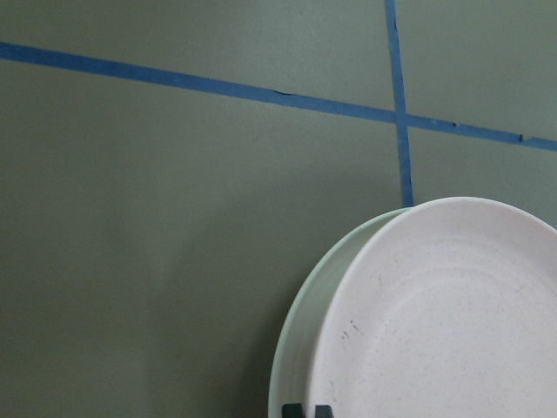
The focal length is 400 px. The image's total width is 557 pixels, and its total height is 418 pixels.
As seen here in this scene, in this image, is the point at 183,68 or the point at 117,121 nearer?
the point at 117,121

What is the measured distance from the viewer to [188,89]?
251mm

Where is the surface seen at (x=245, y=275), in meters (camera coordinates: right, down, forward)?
(-0.019, 0.038, 0.237)

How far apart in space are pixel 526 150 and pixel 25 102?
37.3 centimetres

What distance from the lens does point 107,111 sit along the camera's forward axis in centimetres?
23.0

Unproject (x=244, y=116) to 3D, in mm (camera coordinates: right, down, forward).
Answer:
(-22, -61, 261)

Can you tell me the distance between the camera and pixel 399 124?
304 mm

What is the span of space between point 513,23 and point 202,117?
319mm

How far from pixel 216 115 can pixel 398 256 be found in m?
0.138

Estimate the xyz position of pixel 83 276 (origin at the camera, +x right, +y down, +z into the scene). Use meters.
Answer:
(-0.100, 0.033, 0.208)

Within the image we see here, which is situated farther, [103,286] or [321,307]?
[103,286]

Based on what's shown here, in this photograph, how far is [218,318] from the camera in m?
0.226

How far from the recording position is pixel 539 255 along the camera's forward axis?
9.77 inches

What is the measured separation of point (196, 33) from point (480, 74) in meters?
0.243

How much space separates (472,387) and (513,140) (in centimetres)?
21.8

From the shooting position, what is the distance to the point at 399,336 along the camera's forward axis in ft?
0.730

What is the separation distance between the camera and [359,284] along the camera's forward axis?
0.685 feet

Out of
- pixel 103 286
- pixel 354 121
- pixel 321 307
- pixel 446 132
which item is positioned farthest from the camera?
pixel 446 132

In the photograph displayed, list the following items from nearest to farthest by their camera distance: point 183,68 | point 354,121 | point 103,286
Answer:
point 103,286 < point 183,68 < point 354,121

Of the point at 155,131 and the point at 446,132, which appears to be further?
the point at 446,132

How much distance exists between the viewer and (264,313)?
23.6cm

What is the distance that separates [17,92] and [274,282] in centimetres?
17.6

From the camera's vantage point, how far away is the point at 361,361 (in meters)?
0.210
